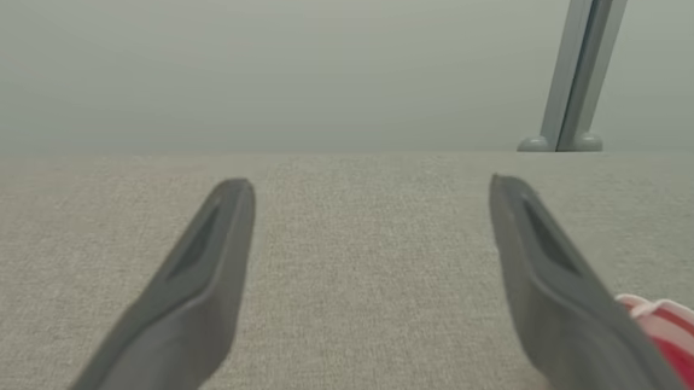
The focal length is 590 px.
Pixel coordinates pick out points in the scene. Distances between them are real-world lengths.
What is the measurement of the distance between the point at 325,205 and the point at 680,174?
0.841ft

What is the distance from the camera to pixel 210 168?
389mm

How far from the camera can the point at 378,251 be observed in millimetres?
304

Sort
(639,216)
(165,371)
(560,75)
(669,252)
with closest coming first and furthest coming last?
(165,371), (669,252), (639,216), (560,75)

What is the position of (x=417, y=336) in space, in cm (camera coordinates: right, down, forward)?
(3.0, 5.9, 25.2)

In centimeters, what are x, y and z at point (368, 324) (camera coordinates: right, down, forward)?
(1.0, 5.5, 25.8)

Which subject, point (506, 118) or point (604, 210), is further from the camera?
point (506, 118)

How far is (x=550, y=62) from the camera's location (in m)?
0.682

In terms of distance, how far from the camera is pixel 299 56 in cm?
64.3

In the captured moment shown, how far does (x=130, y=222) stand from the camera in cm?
32.5

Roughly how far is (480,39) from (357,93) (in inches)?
6.05

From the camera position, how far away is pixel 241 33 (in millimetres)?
623

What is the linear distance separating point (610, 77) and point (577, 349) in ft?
2.360

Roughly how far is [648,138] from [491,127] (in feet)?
0.716

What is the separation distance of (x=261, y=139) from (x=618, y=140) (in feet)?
1.498

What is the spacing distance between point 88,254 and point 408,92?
454mm

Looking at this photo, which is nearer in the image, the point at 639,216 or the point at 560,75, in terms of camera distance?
the point at 639,216

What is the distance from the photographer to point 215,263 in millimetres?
85

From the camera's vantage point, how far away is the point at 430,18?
63.6 centimetres

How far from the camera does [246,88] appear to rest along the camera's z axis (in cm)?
65.6

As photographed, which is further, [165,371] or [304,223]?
[304,223]

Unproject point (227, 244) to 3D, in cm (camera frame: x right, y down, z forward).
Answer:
(-1.8, 0.7, 8.9)

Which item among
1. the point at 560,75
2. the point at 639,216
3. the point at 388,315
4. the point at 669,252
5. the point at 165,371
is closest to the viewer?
the point at 165,371
